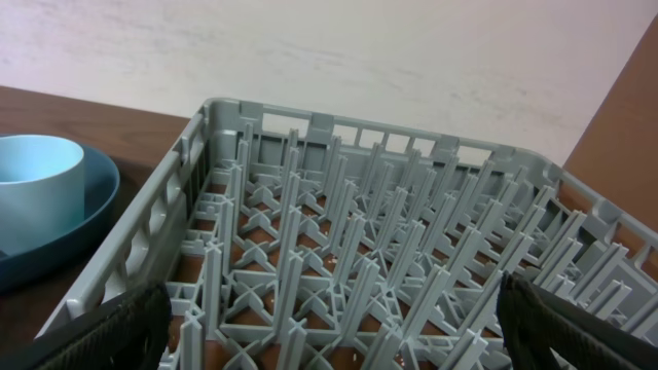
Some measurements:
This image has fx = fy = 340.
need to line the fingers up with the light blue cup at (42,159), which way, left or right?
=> Left.
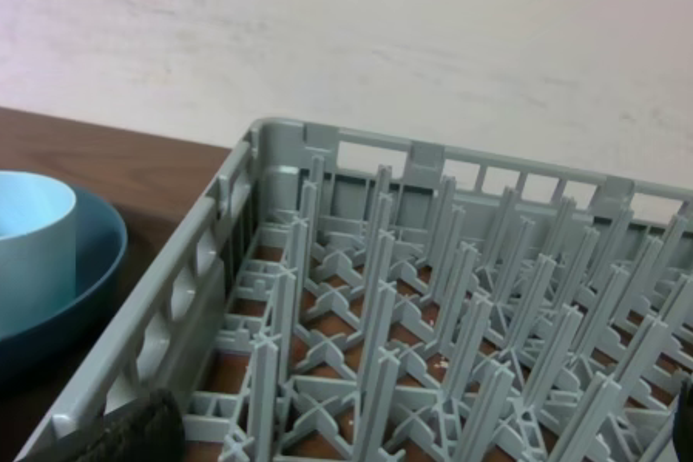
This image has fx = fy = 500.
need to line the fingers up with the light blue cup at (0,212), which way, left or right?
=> Left.
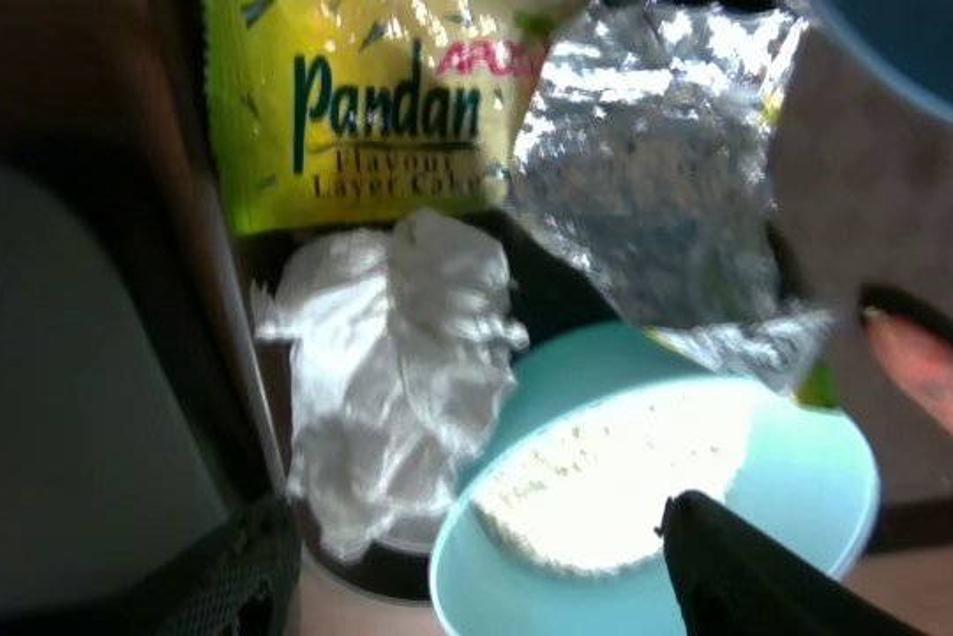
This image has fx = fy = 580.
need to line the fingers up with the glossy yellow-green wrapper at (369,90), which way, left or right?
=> Left.
